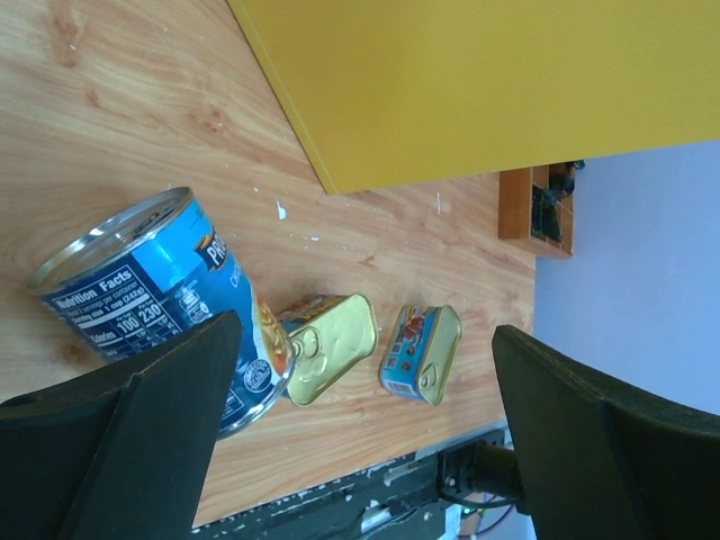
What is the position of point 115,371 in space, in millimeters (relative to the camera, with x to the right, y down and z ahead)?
(-53, 21, 92)

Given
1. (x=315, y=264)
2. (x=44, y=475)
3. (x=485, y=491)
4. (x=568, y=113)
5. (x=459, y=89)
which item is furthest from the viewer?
(x=485, y=491)

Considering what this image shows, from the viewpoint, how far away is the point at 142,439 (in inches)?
3.43

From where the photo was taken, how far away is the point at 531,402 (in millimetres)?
112

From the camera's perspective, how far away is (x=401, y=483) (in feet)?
1.569

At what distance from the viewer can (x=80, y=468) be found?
0.069 meters

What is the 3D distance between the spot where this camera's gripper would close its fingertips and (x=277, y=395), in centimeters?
11.0

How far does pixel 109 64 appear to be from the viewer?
0.814ft

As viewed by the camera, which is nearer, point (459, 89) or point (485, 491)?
point (459, 89)

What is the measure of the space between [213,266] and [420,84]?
17.2cm

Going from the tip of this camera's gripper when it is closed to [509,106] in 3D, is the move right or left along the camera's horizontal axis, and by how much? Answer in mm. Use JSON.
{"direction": "right", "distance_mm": 85}

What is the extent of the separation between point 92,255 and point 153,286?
0.051 meters

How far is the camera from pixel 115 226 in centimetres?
23.9

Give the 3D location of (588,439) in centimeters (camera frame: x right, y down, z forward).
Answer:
(4.2, 3.1, 8.2)

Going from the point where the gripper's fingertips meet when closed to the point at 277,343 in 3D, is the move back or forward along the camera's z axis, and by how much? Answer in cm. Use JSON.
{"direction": "forward", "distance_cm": 9.3}

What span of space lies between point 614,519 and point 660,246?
86.2 cm

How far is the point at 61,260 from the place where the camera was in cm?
22.5

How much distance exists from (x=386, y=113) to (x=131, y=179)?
169 millimetres

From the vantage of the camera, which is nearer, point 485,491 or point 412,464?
point 412,464

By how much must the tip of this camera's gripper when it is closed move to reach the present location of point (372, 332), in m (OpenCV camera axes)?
(0.006, 0.029, 0.212)

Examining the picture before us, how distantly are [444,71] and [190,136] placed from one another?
168mm

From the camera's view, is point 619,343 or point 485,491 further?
point 619,343

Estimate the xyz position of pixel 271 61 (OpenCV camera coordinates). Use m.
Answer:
(-0.070, -0.157, 0.322)

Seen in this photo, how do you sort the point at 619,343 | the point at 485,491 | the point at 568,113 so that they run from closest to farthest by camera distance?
the point at 568,113, the point at 485,491, the point at 619,343

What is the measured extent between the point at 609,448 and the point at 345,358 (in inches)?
10.67

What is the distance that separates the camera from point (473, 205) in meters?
0.619

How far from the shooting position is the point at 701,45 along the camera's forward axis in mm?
198
